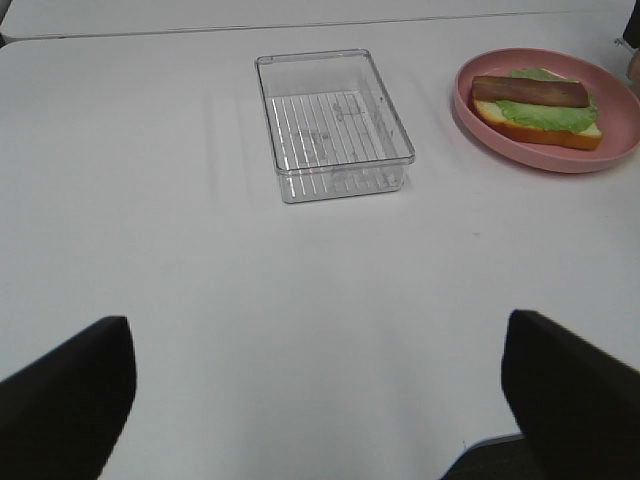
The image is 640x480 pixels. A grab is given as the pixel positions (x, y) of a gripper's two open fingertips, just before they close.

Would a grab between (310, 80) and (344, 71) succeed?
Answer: No

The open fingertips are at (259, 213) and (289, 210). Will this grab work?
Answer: No

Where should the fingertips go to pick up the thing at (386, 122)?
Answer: [[364, 132], [409, 125]]

